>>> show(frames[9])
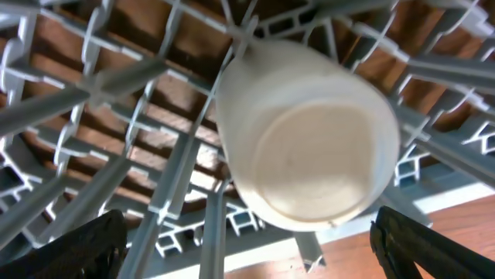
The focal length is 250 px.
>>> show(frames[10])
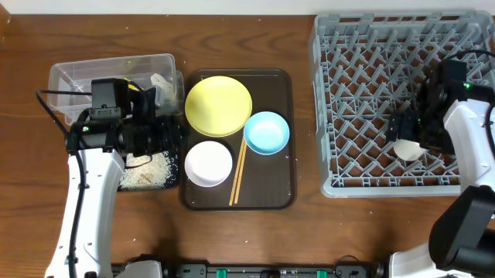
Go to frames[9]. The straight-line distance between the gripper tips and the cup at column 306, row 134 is 0.042 metres.
